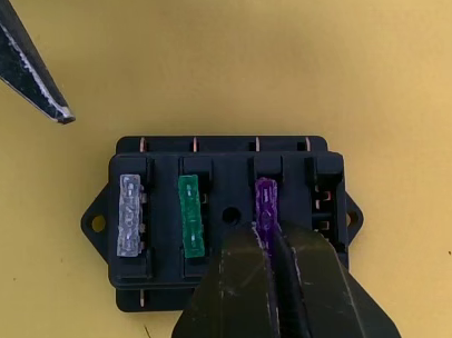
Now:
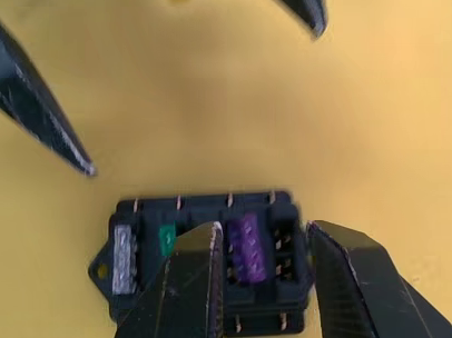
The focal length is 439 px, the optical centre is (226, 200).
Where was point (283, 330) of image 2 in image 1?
hidden
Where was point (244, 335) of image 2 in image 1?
hidden
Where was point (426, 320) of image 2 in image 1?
on the gripper
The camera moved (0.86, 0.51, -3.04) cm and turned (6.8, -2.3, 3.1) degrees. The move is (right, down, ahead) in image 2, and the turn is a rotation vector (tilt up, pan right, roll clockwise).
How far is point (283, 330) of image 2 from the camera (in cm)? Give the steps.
In image 1: hidden, so can't triangulate
Depth by eye: about 15.2 cm
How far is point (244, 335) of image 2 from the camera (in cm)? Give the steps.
In image 1: hidden, so can't triangulate
Depth by eye: about 15.1 cm
